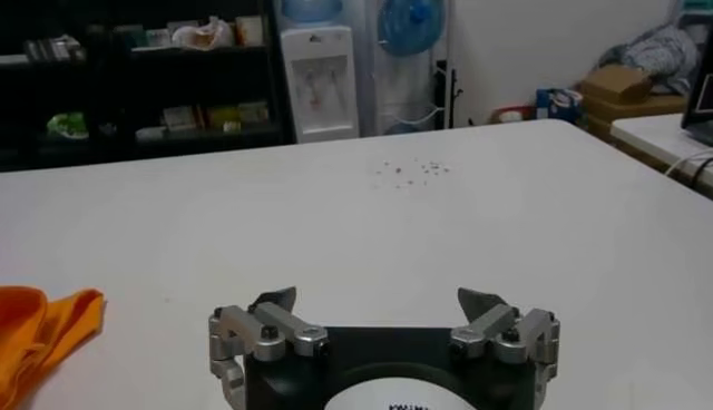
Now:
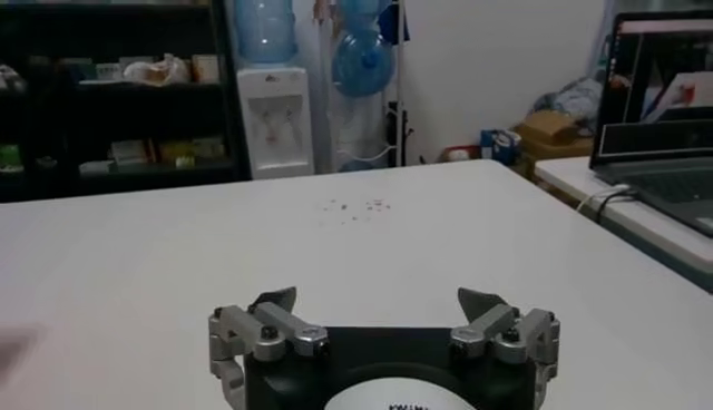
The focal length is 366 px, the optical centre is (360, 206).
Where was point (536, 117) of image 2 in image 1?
[601, 73]
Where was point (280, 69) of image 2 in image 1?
[324, 28]
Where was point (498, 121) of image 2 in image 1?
[555, 80]
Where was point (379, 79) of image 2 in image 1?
[427, 35]
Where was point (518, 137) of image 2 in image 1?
[579, 96]
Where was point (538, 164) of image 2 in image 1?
[615, 123]
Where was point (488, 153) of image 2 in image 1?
[544, 114]
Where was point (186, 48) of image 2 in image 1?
[230, 10]
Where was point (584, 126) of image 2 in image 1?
[659, 82]
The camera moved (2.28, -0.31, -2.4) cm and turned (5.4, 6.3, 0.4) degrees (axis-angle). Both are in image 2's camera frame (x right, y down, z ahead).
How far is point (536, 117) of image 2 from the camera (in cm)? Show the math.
Match in image 1: (601, 73)
Lens distortion: small
Corrected for the turn = (601, 73) rotated by (-5.4, -6.3, -0.4) degrees = (541, 116)
Disparity in x = 541 - 536 = 5 px, too small to triangulate
Estimated depth ~ 216.3 cm
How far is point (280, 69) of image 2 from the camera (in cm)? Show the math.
Match in image 1: (324, 28)
Lens distortion: small
Corrected for the turn = (324, 28) rotated by (-5.4, -6.3, -0.4) degrees = (284, 67)
Disparity in x = 284 - 280 = 4 px, too small to triangulate
Estimated depth ~ 157.1 cm
